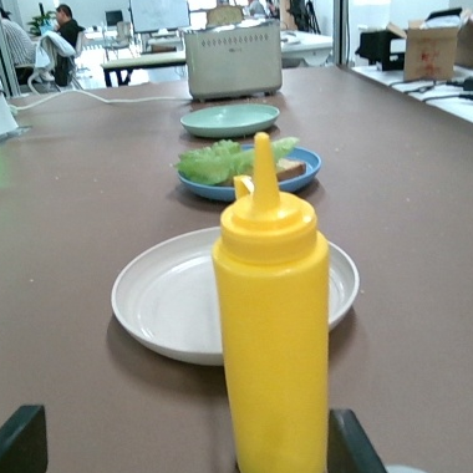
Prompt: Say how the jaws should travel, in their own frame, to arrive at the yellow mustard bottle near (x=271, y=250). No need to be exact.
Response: right 1 inch; up 2 inches; forward 1 inch

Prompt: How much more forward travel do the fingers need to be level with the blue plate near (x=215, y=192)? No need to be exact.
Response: 17 inches

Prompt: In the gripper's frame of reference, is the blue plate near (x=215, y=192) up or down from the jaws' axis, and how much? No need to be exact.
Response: up 3 inches

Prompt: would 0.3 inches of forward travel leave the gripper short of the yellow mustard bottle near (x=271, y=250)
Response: yes

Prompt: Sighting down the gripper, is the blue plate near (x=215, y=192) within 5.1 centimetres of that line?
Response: no

